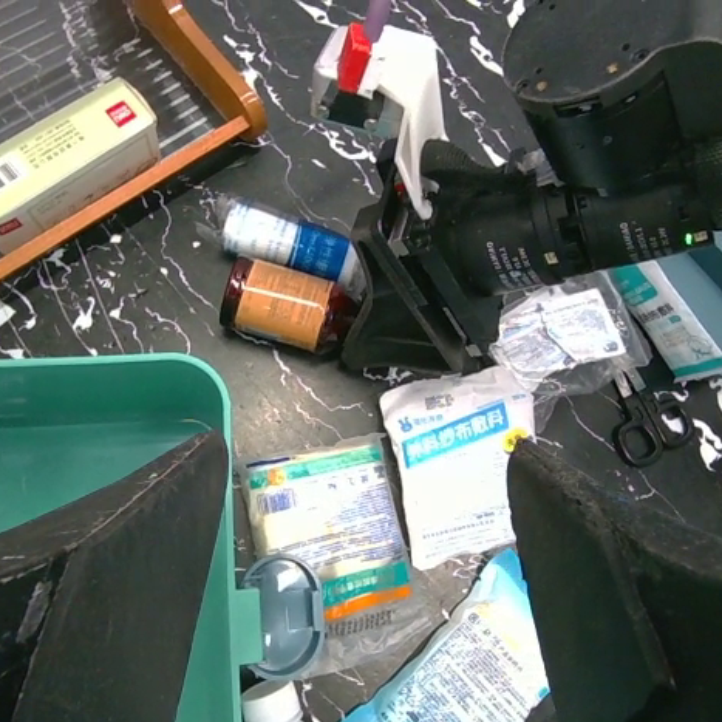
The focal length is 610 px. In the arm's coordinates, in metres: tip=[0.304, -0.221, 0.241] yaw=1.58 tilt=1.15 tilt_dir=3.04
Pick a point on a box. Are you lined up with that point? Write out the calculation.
Box: at (67, 161)
Spot straight below the gripper: (288, 500)
Gap right in the image ≈ -0.128 m
Gap up in the image ≈ 0.173 m
Image right, in the arm's axes = (cos(yaw), sin(yaw)) = (cos(1.58), sin(1.58)) = (-0.009, 1.000)
Image up, in the arm's axes = (-sin(yaw), cos(yaw)) = (-1.000, -0.009)
Move = gap right · image right + gap up · image up = -0.128 · (-0.009, 1.000) + 0.173 · (-1.000, -0.009) = (-0.172, -0.130) m
Target = tip + move = (0.304, -0.221) + (-0.172, -0.130) = (0.132, -0.351) m
Distance to move = √((-0.172)² + (-0.130)²) = 0.216 m
Lined up (within 0.02 m)? 0.216 ≥ 0.02, so no
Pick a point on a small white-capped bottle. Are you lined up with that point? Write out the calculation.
Small white-capped bottle: at (252, 231)
Spot straight below the gripper: (288, 500)
Gap right in the image ≈ -0.029 m
Gap up in the image ≈ 0.158 m
Image right, in the arm's axes = (cos(yaw), sin(yaw)) = (cos(1.58), sin(1.58)) = (-0.009, 1.000)
Image up, in the arm's axes = (-sin(yaw), cos(yaw)) = (-1.000, -0.009)
Move = gap right · image right + gap up · image up = -0.029 · (-0.009, 1.000) + 0.158 · (-1.000, -0.009) = (-0.158, -0.030) m
Target = tip + move = (0.304, -0.221) + (-0.158, -0.030) = (0.146, -0.251) m
Distance to move = √((-0.158)² + (-0.030)²) = 0.161 m
Lined up (within 0.02 m)? 0.161 ≥ 0.02, so no
